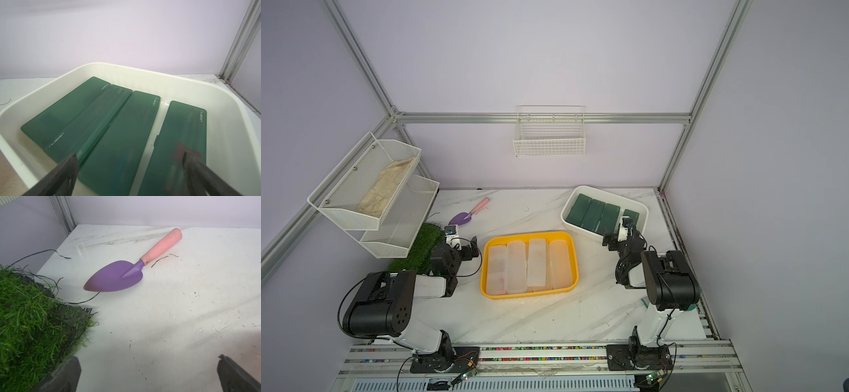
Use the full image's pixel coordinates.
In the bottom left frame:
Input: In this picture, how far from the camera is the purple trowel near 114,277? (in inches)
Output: 9.8
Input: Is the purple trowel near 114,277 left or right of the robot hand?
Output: left
